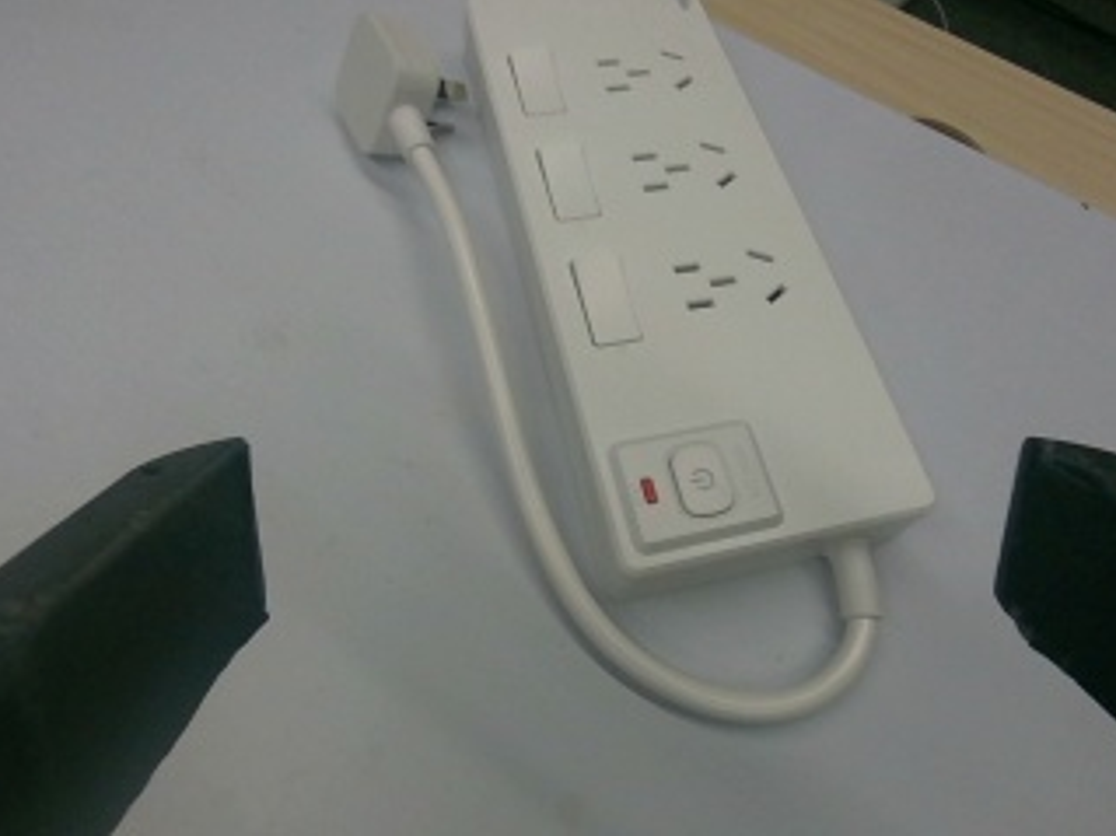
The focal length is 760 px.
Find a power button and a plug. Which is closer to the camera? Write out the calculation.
Power button: pixel (697, 466), depth: about 18.9 cm
Plug: pixel (390, 68), depth: about 23.7 cm
Compare the depths: 18.9 < 23.7
Closer: power button
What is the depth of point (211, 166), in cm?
25.6
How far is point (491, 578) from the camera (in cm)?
19.9
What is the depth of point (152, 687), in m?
0.07
